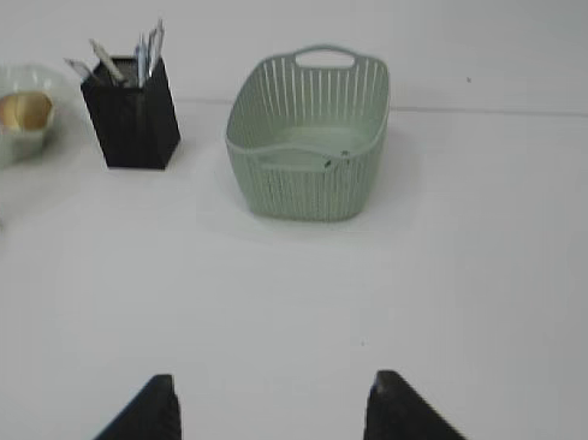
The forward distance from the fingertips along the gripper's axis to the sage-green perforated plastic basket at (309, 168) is 42.8 centimetres.
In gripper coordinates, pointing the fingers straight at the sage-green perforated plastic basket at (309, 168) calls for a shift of 4.4 centimetres to the right and 6.9 centimetres down.
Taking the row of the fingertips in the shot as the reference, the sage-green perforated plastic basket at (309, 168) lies above it.
